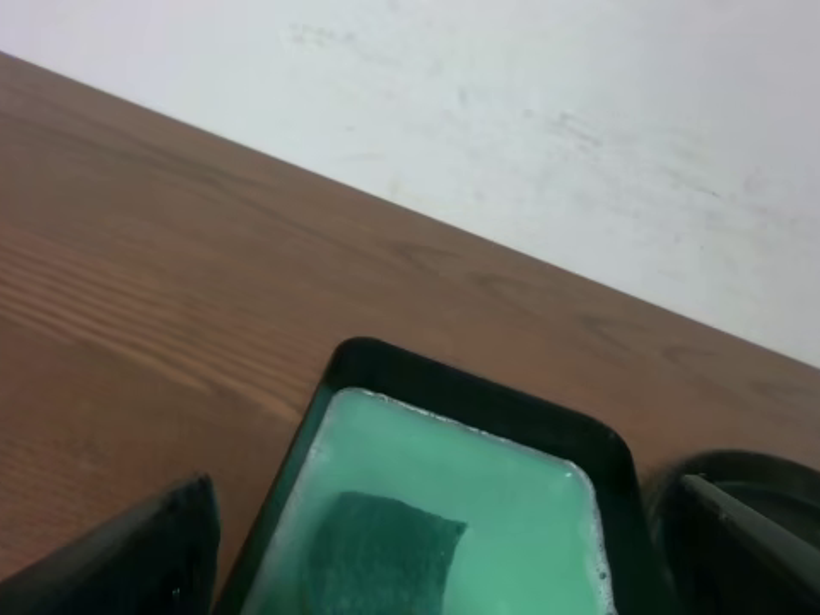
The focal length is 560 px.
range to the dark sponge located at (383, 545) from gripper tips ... 156mm
